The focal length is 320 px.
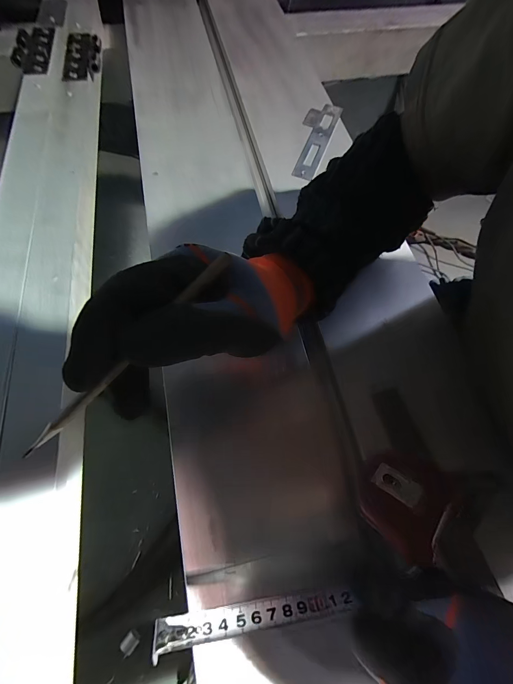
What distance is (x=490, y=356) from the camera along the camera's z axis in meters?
0.33

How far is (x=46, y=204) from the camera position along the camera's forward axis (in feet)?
1.29

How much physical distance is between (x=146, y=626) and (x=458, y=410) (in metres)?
0.79

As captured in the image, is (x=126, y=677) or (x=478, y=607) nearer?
(x=478, y=607)

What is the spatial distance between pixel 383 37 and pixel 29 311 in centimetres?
105.0

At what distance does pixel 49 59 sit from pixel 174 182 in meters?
0.37

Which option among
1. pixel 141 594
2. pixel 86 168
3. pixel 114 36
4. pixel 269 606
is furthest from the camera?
pixel 141 594

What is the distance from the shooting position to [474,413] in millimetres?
322

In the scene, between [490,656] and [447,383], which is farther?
[447,383]

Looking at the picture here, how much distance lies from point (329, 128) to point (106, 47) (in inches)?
20.74

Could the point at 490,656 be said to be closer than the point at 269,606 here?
Yes

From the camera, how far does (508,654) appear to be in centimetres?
15.8

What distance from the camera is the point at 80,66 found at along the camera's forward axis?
0.53 m

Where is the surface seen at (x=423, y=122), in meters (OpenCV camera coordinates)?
(0.140, -0.184, 0.266)

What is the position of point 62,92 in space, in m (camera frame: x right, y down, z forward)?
(-0.307, -0.394, 0.500)

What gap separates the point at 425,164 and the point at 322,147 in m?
0.26

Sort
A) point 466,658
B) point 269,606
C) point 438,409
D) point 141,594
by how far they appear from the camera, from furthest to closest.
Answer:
point 141,594
point 438,409
point 269,606
point 466,658

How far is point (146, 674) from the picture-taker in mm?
652

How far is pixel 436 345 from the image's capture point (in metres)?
0.35

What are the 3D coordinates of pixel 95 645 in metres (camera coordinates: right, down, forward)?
(-0.333, 0.630, 0.656)

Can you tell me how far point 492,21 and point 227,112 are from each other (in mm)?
367

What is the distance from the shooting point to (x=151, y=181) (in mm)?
433

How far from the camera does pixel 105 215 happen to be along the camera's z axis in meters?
1.05
